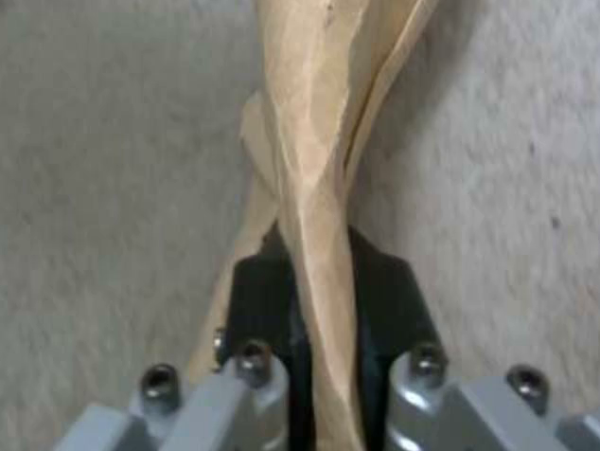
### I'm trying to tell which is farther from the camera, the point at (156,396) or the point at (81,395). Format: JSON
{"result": "point at (81,395)"}

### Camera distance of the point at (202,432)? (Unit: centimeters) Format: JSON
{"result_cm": 6.6}

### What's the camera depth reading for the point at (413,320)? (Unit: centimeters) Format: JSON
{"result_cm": 9.8}

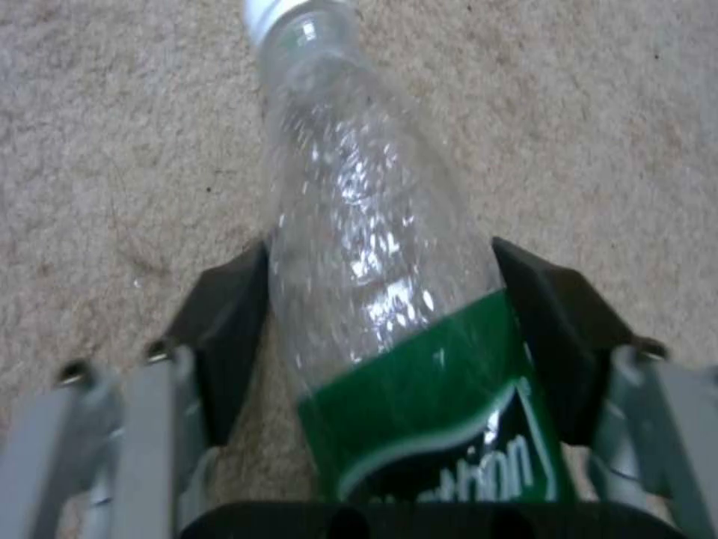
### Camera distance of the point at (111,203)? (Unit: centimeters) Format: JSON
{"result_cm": 12.6}

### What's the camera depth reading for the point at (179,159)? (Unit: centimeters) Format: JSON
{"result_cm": 13.6}

